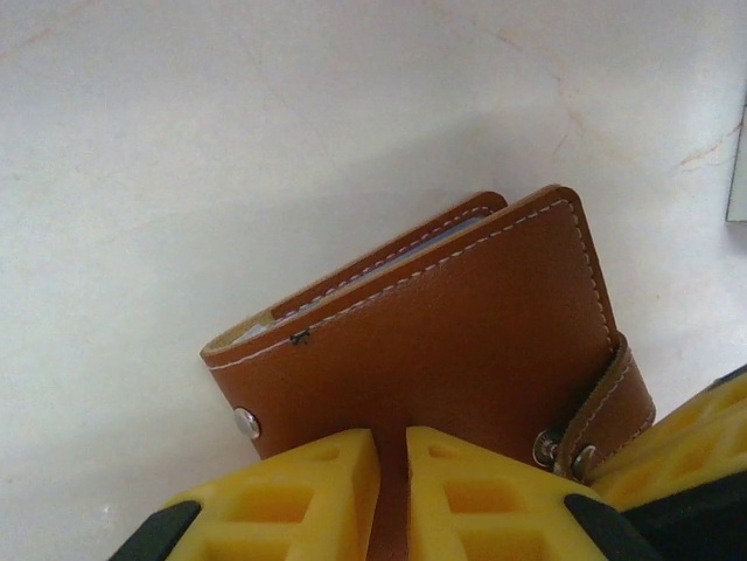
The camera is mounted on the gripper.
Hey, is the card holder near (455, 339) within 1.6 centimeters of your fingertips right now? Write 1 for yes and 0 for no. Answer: 0
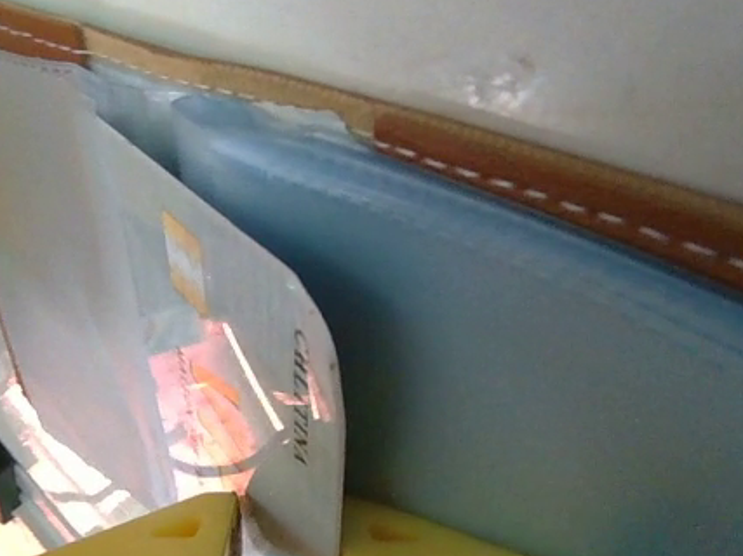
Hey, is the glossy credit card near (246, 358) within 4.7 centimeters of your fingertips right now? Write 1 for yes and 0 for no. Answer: 1
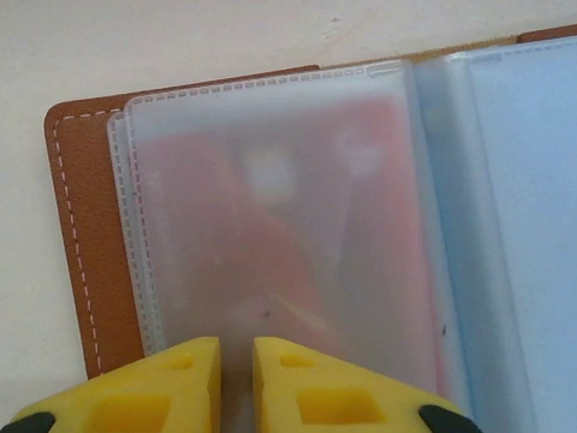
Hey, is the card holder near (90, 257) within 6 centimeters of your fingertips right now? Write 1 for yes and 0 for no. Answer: 1
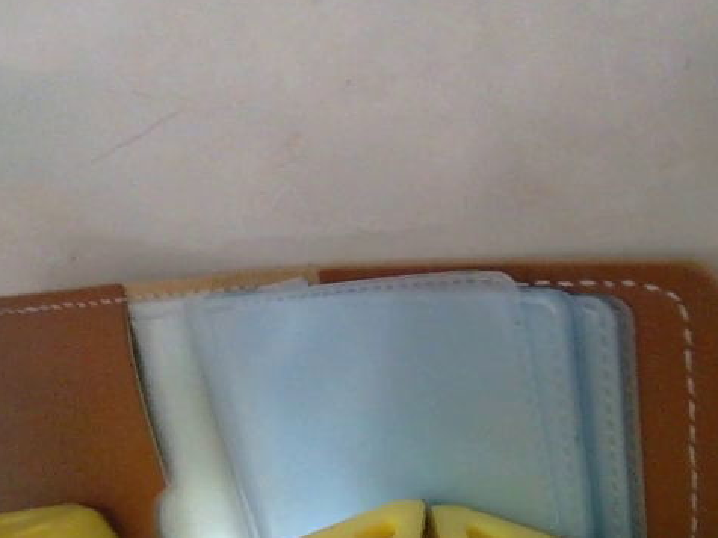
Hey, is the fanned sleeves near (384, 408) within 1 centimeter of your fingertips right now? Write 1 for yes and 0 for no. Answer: 0
